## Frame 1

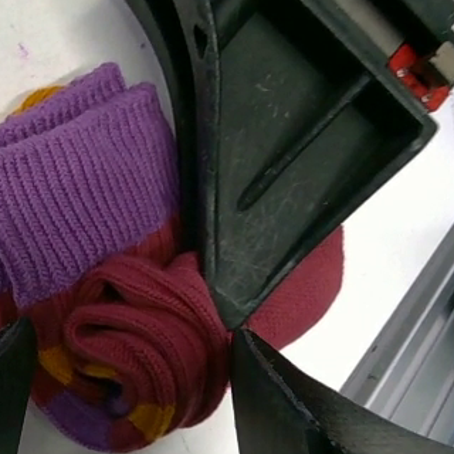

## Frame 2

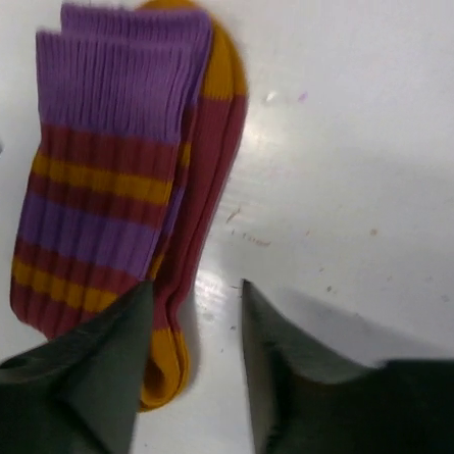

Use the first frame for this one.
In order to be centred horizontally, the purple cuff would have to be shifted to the right.
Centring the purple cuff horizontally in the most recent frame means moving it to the right.
